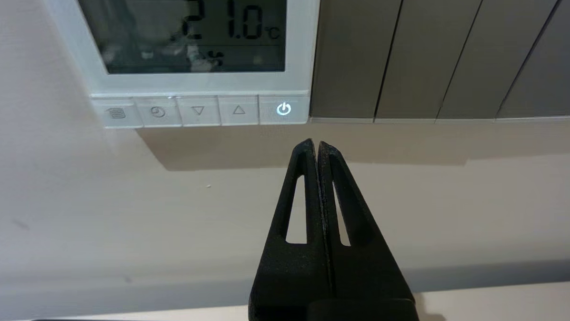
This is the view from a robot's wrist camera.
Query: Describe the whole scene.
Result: A black two-fingered gripper points up toward a pale wall. At the upper left is a white-framed digital control unit showing a temperature of 21.0 °C, with a row of buttons beneath the screen and one lit power symbol. Grey-brown panels with dark vertical seams fill the upper right.
Query: How far do you reckon the spot at 210,161 is from the spot at 77,81 in millimetres? Leave out the unit.
Result: 70
Query: Between the spot at 77,81 and the spot at 232,22, what's closest to the camera?
Result: spot at 232,22
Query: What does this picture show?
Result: It shows a black gripper in front of a pale wall with a thermostat-like digital control unit and grey-brown panels above.
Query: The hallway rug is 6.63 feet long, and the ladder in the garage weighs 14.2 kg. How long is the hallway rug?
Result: The hallway rug is 6.63 feet long.
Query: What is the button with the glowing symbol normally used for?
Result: It is normally used to turn the device on or off.
